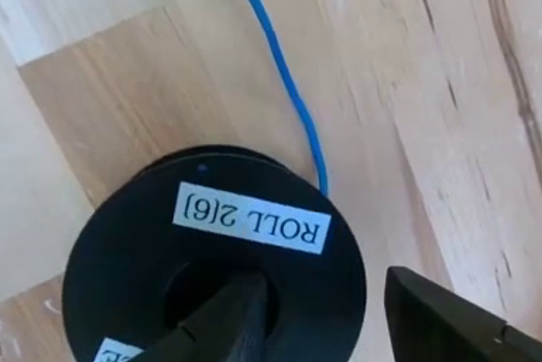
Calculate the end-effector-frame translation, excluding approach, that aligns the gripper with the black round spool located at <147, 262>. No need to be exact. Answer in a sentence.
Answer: The offset is 4 centimeters to the left and 1 centimeter up.
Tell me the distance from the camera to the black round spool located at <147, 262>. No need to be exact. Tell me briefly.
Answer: Around 10 centimeters.
